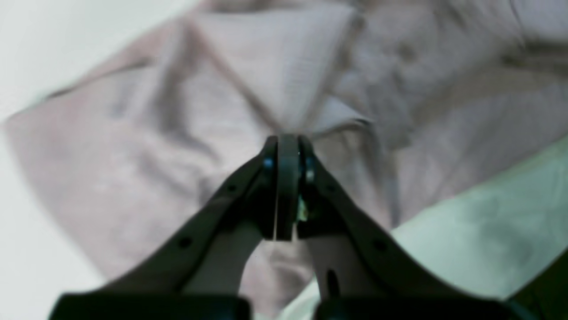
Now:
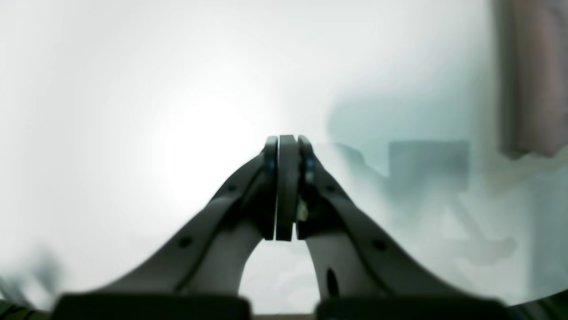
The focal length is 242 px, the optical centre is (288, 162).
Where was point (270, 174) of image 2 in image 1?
on the gripper
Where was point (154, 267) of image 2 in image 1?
on the gripper
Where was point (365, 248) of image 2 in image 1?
on the gripper
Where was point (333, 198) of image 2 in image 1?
on the gripper
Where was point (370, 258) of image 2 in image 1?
on the gripper
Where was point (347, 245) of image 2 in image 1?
on the gripper
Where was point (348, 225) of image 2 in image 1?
on the gripper
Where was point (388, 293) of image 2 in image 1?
on the gripper
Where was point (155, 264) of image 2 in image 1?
on the gripper
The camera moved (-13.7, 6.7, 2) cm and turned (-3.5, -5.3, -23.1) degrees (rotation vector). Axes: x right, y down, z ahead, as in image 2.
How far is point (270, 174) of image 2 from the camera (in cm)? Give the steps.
Same point in image 1: it moves with the camera, so can't triangulate
Depth ≈ 9.7 cm
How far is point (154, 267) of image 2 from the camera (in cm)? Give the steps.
Same point in image 1: it moves with the camera, so can't triangulate
Depth ≈ 5.6 cm
